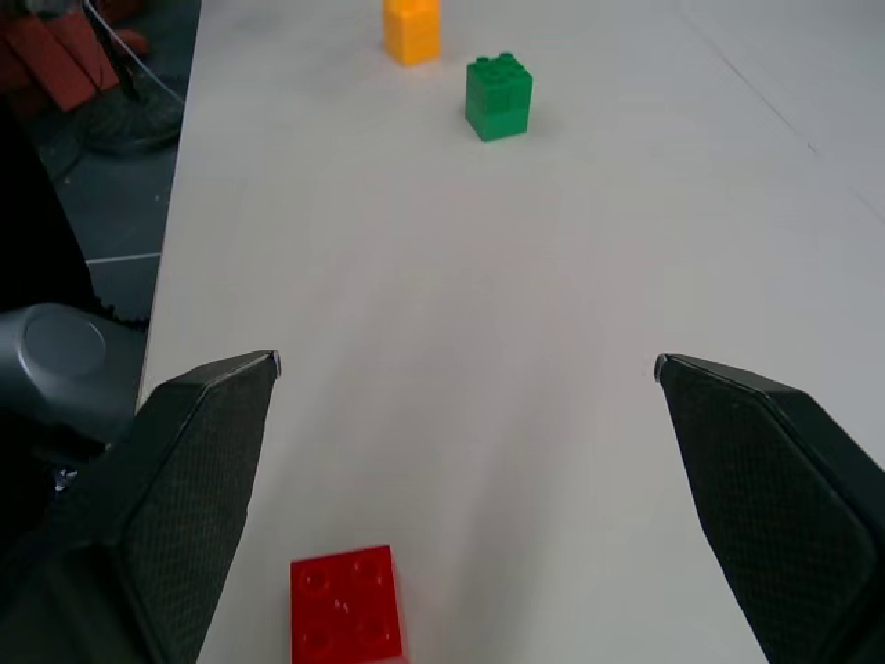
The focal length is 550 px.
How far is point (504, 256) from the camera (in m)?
0.284
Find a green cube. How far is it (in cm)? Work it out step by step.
Pixel: (499, 83)
Edge pixels: (496, 138), (500, 54)
Size in the image = √((500 - 496)² + (138 - 54)²) = 84 px
Actual size ≈ 4.9 cm
Depth = focal length · actual size / size in the image = 550 · 4.9 / 84 = 32.1 cm
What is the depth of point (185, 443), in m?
0.065
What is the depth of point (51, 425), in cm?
39.2
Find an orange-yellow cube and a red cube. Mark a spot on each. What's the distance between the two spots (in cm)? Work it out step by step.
Orange-yellow cube: at (410, 20), depth ≈ 38.1 cm
Red cube: at (346, 605), depth ≈ 15.7 cm
Offset in the image plane ≈ 29.8 cm
Depth offset = 38.1 - 15.7 = 22.4 cm
Distance = √(offset in the image plane² + depth offset²) = √(29.8² + 22.4²) = 37.3 cm
